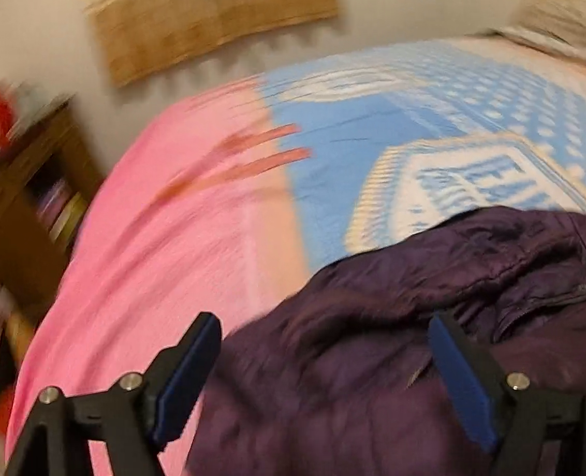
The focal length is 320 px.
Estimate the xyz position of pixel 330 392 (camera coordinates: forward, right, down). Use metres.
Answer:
(0.208, 0.025, 0.110)

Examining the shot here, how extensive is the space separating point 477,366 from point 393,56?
1101mm

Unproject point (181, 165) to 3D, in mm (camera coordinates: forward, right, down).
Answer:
(587, -219, -139)

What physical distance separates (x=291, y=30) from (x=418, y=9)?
0.871 metres

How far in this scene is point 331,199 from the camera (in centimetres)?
41.2

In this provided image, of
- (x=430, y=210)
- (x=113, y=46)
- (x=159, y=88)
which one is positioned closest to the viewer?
(x=430, y=210)

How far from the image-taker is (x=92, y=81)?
1.532 m

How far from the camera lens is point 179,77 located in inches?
66.44

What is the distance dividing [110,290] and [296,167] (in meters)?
0.327

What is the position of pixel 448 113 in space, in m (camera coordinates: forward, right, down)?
(0.528, 0.293, -0.240)

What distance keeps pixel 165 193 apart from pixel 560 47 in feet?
4.692

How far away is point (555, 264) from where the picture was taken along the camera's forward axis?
0.216 m

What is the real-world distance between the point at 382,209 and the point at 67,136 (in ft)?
6.244

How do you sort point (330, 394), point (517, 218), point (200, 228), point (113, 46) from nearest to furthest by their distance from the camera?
point (330, 394), point (517, 218), point (200, 228), point (113, 46)

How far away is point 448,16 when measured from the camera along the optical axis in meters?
1.629

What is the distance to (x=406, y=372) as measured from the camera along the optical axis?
204 mm

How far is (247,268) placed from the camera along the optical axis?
35.5 cm

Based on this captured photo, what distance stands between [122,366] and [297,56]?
76.28 inches

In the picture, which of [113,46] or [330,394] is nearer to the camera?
[330,394]

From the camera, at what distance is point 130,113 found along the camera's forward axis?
1.743 m

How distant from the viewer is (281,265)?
1.143ft

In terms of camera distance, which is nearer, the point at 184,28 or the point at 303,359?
the point at 303,359
